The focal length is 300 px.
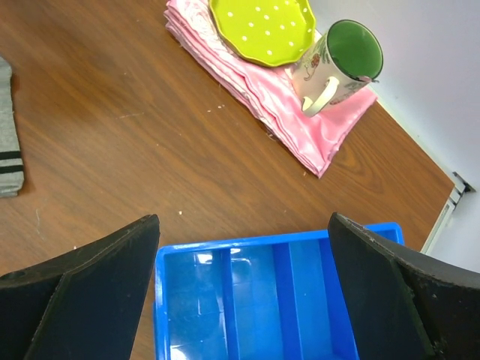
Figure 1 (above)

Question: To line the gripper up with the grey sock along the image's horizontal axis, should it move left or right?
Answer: Left.

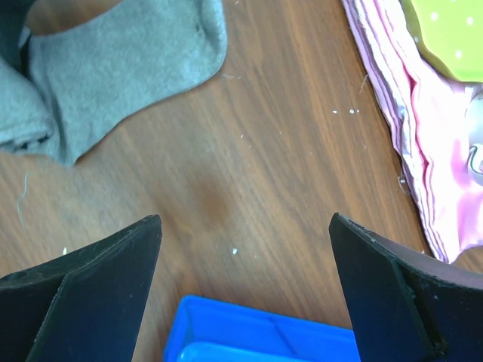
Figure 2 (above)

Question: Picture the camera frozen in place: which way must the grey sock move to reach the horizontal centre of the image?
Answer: Right.

